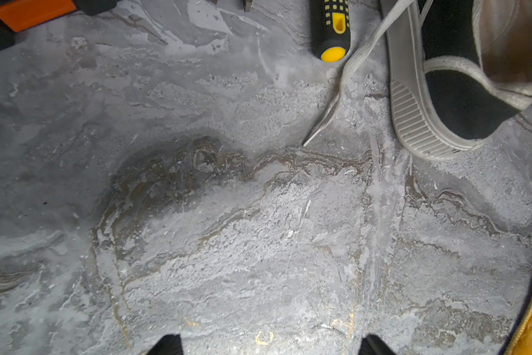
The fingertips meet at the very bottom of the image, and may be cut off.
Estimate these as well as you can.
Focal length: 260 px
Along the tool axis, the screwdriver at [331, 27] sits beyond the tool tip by 16.1 cm.
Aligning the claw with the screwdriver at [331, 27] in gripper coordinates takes 4.3 cm to the right and 10.9 cm up.
